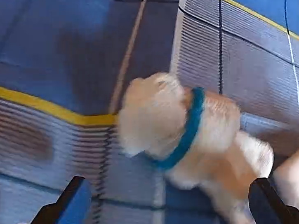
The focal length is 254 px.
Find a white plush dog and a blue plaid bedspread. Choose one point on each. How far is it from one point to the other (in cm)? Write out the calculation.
White plush dog: pixel (184, 137), depth ≈ 11.4 cm
Blue plaid bedspread: pixel (27, 22), depth ≈ 15.6 cm
Offset across the image ≈ 13.4 cm
Depth offset = 15.6 - 11.4 = 4.2 cm
Straight-line distance = √(offset across the image² + depth offset²) = √(13.4² + 4.2²) = 14.0 cm
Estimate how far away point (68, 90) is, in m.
0.15
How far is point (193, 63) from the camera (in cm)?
19.1
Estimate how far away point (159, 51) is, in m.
0.18
